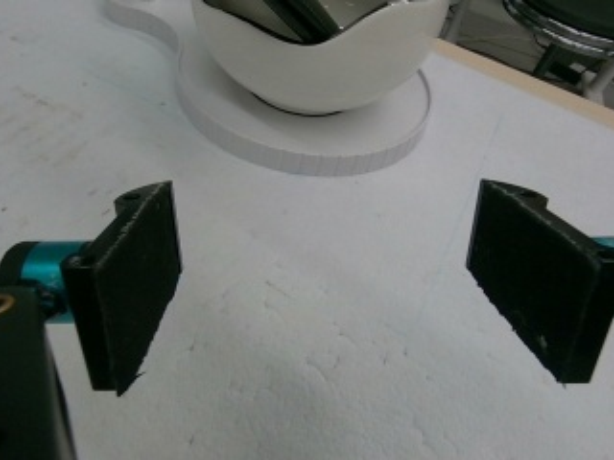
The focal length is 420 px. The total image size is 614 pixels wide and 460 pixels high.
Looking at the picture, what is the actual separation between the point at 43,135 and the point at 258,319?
15.5 centimetres

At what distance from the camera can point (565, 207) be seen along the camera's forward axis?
251 mm

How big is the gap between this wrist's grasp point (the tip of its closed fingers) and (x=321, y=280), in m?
0.079

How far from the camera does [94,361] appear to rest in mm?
74

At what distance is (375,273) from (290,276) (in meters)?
0.040

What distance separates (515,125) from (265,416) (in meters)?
0.261

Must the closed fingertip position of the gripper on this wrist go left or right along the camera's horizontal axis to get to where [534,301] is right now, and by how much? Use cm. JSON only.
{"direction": "right", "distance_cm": 4.4}

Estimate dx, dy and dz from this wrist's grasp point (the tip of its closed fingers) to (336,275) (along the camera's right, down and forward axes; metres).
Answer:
(0.009, 0.014, 0.080)

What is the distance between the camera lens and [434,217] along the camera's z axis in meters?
0.228

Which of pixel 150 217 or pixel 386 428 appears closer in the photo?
pixel 150 217

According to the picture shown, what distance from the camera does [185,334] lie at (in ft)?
0.535

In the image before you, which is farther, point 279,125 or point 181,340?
point 279,125

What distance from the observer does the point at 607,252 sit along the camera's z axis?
0.254 feet

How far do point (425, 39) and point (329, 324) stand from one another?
140mm

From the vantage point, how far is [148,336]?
89 mm

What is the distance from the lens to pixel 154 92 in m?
0.253

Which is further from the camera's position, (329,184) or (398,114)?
(398,114)

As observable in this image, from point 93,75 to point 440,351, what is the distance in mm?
252

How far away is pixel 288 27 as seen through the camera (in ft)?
0.592

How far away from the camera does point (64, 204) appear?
0.191 meters

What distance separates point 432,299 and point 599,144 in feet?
0.679

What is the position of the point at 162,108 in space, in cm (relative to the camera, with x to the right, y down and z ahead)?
(-8.7, -7.3, 24.6)

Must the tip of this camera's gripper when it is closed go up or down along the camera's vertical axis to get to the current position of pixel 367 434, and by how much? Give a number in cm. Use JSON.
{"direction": "down", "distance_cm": 6.8}

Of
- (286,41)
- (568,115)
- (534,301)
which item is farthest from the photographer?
(568,115)

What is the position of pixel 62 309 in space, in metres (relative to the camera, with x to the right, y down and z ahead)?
(-0.046, 0.015, 0.076)

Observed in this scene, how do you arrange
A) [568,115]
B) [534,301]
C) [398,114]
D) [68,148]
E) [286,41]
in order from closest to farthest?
[534,301] → [286,41] → [68,148] → [398,114] → [568,115]

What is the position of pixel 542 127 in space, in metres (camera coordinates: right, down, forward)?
(0.167, -0.073, 0.303)
